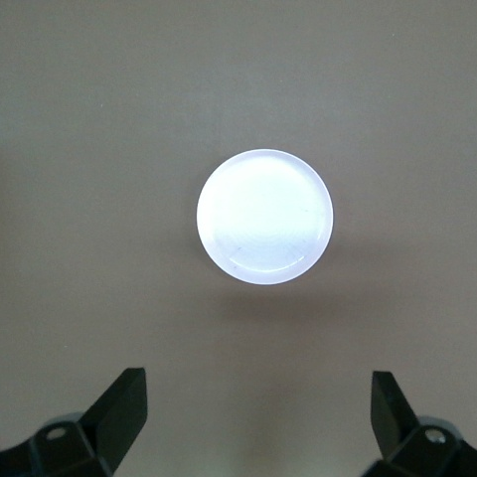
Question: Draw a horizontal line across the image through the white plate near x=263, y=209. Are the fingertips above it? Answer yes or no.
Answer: No.

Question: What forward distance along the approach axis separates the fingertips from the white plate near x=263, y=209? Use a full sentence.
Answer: To be level with the white plate near x=263, y=209, the gripper must still advance 38.3 cm.

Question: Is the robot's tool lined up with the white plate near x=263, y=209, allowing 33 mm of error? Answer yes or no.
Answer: no

